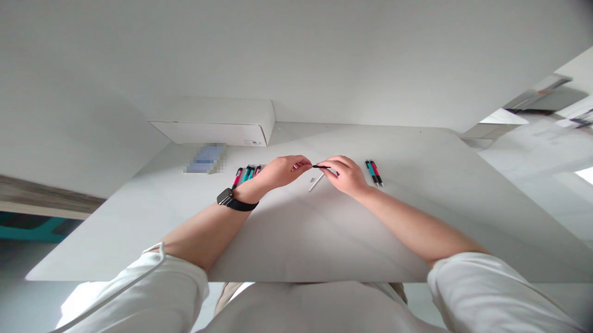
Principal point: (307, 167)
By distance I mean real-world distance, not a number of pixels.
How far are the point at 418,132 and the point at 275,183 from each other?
0.72 metres

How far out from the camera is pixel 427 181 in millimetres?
453

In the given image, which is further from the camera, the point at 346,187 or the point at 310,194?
the point at 310,194

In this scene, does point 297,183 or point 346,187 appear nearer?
point 346,187

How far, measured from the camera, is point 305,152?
21.42 inches

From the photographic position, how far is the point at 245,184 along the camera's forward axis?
29.5 centimetres

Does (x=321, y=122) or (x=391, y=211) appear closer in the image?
(x=391, y=211)

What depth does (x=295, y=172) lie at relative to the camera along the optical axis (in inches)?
13.10

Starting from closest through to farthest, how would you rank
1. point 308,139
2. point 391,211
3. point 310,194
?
1. point 391,211
2. point 310,194
3. point 308,139

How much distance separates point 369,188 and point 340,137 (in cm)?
35.3

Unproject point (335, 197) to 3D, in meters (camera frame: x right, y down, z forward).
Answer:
(0.078, 0.112, 0.401)

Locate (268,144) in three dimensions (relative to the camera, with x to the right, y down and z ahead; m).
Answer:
(-0.155, -0.119, 0.570)

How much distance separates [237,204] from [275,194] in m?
0.15

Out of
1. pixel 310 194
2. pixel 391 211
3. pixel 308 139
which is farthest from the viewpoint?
pixel 308 139

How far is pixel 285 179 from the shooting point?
319 millimetres

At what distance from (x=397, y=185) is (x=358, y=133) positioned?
319 mm

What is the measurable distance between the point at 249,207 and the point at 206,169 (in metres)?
0.27

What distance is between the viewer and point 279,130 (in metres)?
0.62

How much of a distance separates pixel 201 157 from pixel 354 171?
495 millimetres

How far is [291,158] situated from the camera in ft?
1.06

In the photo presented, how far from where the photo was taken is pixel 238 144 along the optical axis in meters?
0.53

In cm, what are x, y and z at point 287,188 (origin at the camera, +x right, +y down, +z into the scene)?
(-6.0, 8.7, 43.3)

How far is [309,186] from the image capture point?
43.5 centimetres
